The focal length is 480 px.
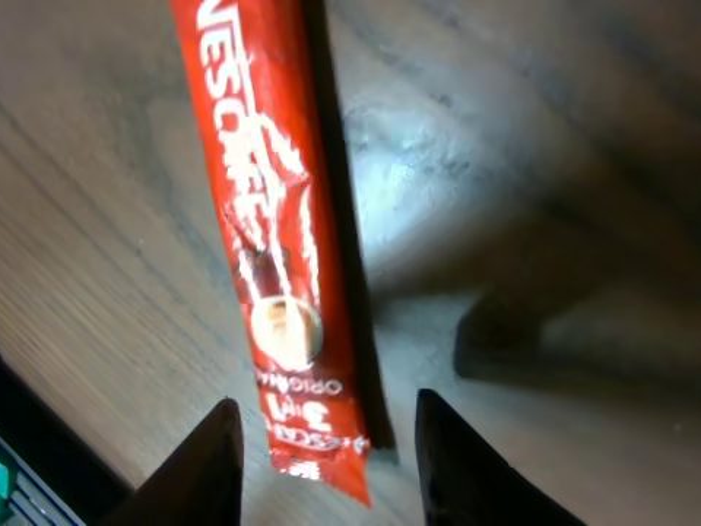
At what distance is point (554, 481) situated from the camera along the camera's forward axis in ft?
0.342

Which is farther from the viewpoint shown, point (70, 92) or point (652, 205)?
point (70, 92)

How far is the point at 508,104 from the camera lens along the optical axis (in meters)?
0.080

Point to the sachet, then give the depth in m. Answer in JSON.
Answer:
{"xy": [276, 250], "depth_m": 0.100}

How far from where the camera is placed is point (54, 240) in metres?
0.155

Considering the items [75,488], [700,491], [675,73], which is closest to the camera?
[675,73]

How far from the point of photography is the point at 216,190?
10.1 cm

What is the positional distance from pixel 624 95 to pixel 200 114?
0.075 m

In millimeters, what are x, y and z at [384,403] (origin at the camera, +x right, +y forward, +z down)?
(8, 117, 35)

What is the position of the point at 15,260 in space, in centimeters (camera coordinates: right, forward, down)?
(-12.8, 17.2, -0.1)

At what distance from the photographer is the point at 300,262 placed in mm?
99

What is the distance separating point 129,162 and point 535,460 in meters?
0.124

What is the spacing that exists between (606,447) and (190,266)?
107 millimetres

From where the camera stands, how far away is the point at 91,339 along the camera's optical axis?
16.8 cm

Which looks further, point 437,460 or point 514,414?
point 514,414

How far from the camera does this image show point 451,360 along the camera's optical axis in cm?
10.4

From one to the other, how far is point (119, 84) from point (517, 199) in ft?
0.324

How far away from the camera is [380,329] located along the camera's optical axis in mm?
109
